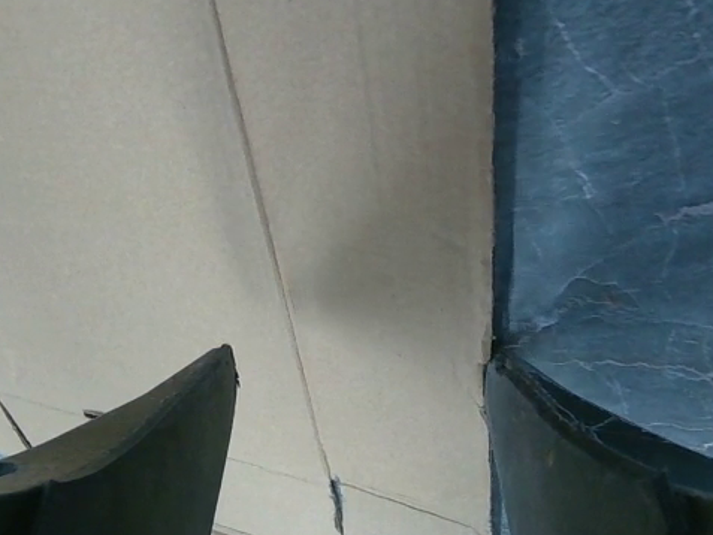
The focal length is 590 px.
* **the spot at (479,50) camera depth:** 11.0 cm
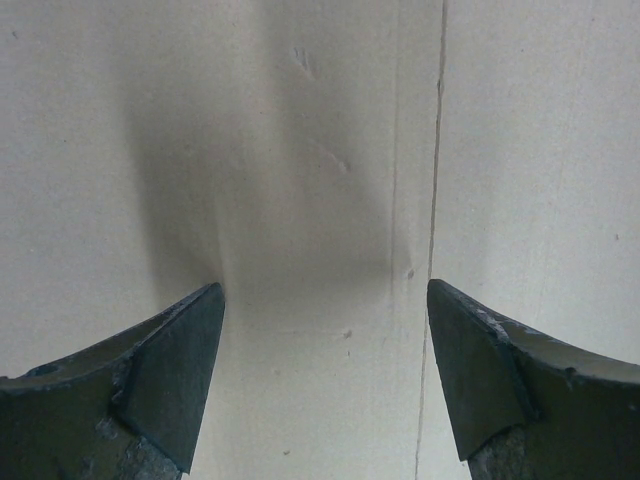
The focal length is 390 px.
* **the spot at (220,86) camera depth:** 12.8 cm
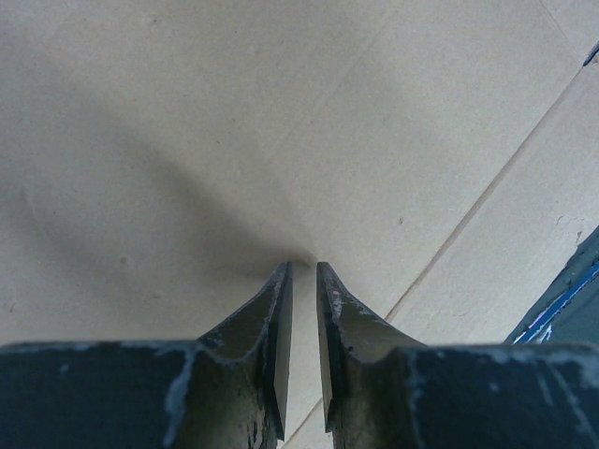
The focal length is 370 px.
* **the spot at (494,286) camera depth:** 18.1 cm
